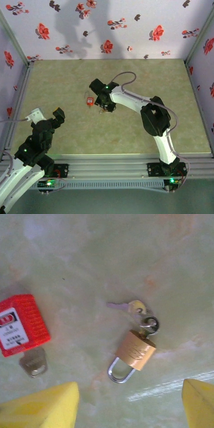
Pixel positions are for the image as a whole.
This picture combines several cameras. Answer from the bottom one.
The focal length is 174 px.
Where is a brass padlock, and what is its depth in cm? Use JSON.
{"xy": [136, 350], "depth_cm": 13.7}
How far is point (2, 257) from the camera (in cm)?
15.4
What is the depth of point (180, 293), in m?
0.13
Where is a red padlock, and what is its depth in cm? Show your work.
Position in the image: (17, 326)
Edge pixels: (6, 299), (28, 349)
Size in pixels = sqrt((28 - 6)**2 + (349 - 299)**2) = 55 px
True size ~ 4.4 cm
Depth = focal length * true size / size in pixels = 174 * 4.4 / 55 = 13.9 cm
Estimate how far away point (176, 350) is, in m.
0.14
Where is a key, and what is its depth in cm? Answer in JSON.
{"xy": [33, 363], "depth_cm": 15.5}
